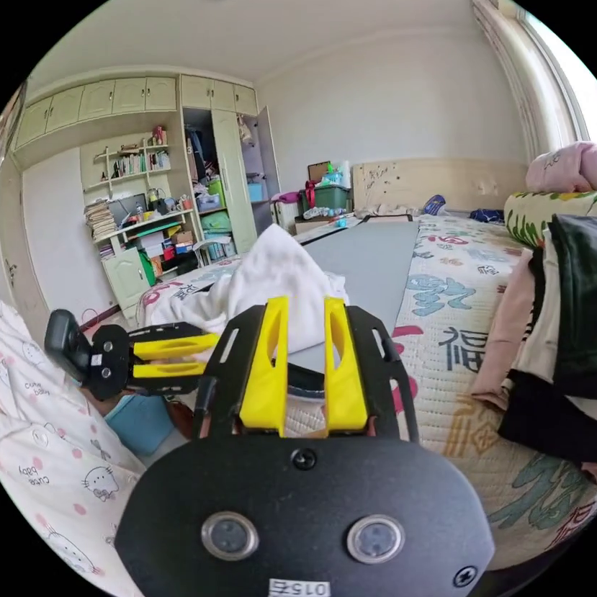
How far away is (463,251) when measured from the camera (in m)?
0.607

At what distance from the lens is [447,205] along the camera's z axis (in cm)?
187.9

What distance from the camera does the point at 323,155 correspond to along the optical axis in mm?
2577

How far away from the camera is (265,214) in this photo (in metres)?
3.559

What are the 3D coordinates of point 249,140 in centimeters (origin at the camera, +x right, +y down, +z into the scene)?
(-89.3, -280.0, 293.9)

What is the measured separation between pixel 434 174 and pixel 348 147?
122.1 cm

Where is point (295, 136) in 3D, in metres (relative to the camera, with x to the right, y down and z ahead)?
(-0.067, -2.585, 2.657)

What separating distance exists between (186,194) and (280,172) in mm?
1566

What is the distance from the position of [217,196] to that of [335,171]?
1.782 meters

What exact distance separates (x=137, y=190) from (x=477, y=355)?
12.102 feet

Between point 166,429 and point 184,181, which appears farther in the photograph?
point 184,181

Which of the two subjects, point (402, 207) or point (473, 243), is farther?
point (402, 207)

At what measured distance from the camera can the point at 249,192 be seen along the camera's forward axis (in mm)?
3206

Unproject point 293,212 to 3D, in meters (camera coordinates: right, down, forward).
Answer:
(-0.080, -1.260, 2.848)

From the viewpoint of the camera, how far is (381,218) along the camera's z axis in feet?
6.492

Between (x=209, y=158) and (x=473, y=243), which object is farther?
(x=209, y=158)

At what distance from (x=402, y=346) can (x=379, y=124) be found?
307.1 cm

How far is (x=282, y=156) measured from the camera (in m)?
2.919

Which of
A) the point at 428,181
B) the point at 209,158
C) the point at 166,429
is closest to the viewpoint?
the point at 166,429

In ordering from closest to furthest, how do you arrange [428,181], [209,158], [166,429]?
1. [166,429]
2. [428,181]
3. [209,158]

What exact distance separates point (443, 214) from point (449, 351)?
240.6 centimetres

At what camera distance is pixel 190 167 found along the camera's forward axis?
2.346 meters

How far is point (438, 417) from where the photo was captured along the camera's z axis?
0.163 m
